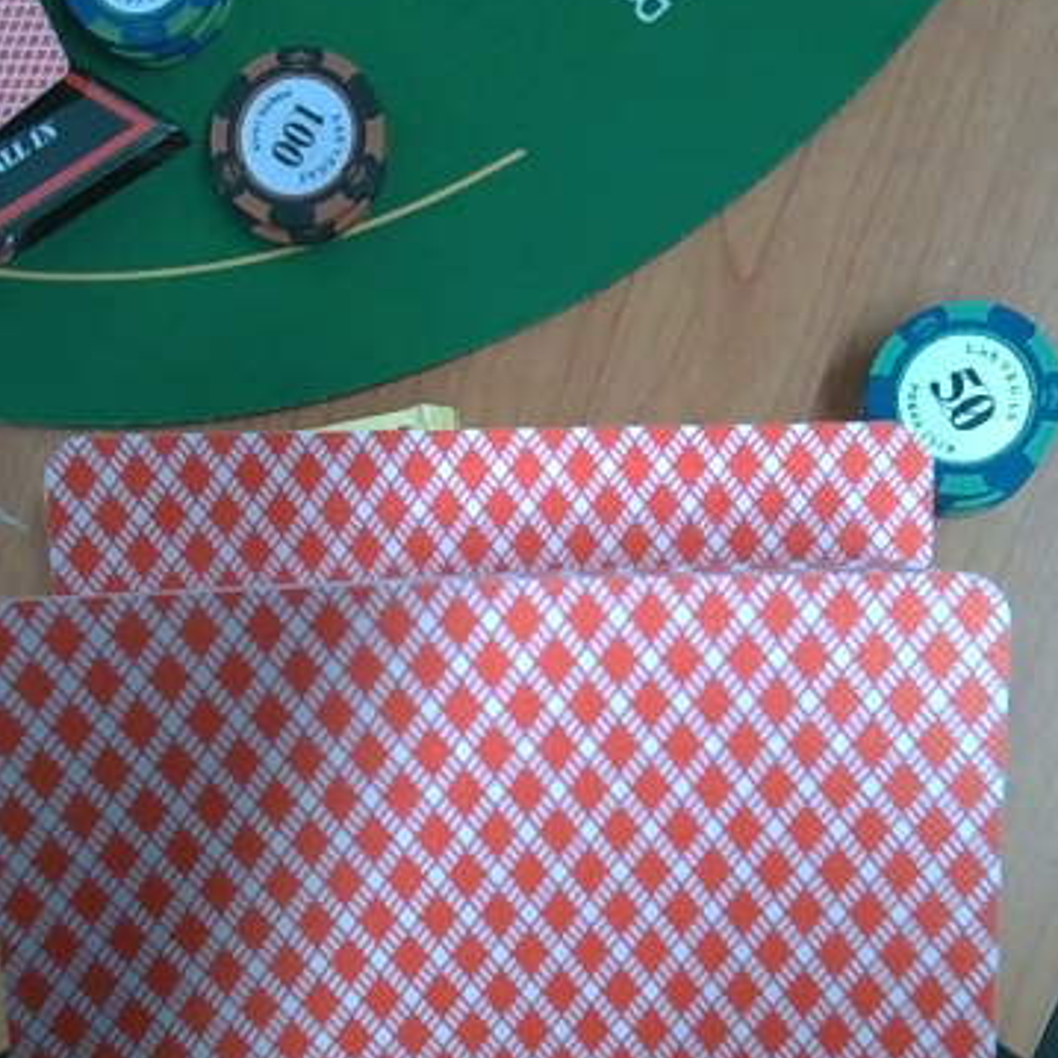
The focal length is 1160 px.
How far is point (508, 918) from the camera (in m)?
0.071
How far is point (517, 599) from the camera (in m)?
0.070
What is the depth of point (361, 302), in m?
0.267
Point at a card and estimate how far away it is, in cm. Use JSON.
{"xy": [499, 947], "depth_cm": 7.1}
